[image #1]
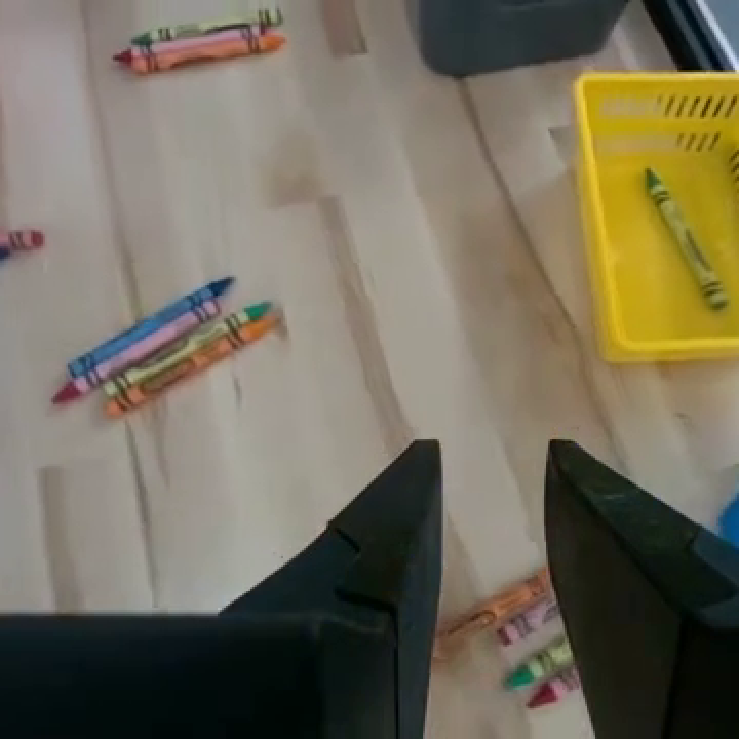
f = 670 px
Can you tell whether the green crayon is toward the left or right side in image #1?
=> right
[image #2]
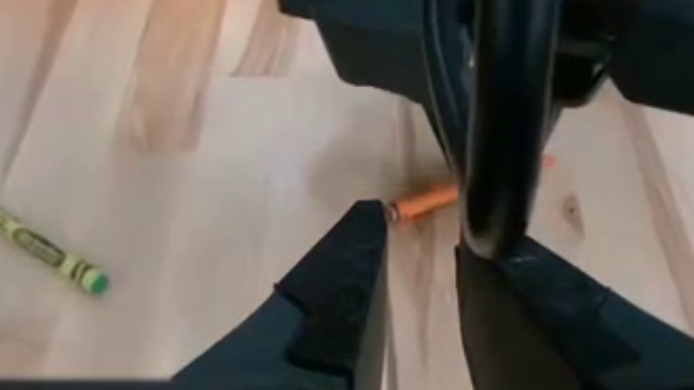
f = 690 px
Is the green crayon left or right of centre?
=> left
